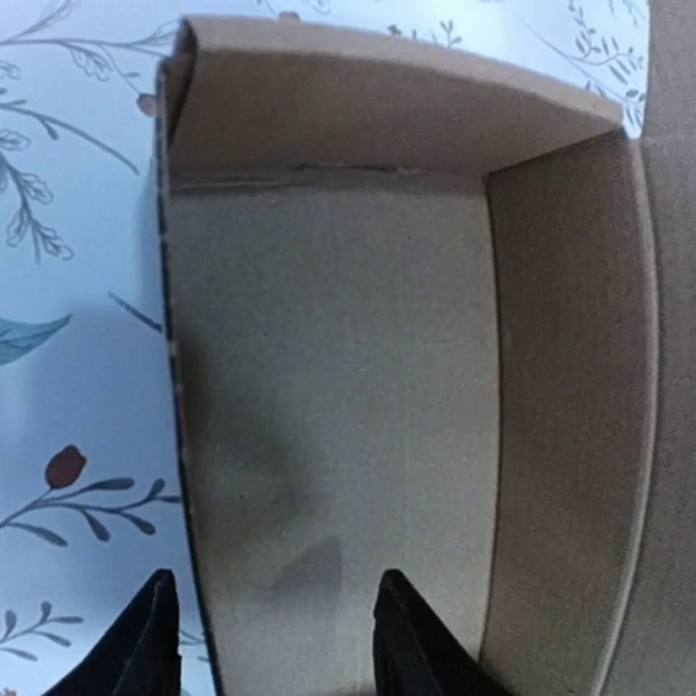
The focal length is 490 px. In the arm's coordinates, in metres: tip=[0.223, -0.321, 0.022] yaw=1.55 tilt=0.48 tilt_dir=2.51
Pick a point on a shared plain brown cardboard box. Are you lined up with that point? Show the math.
Shared plain brown cardboard box: pixel (457, 300)
Where the gripper would land: (251, 548)
Offset right in the image ≈ 0.057 m
Offset up in the image ≈ 0.062 m
Image right, in the arm's axes = (cos(yaw), sin(yaw)) = (cos(1.55), sin(1.55)) = (0.021, 1.000)
Image up, in the arm's axes = (-sin(yaw), cos(yaw)) = (-1.000, 0.021)
Move = offset right * image right + offset up * image up = 0.057 * (0.021, 1.000) + 0.062 * (-1.000, 0.021) = (-0.061, 0.058) m
New position = tip + move = (0.223, -0.321) + (-0.061, 0.058) = (0.162, -0.263) m
Length of the move = sqrt((-0.061)^2 + 0.058^2) = 0.084 m
Lined up (within 0.02 m)? 0.084 >= 0.02, so no
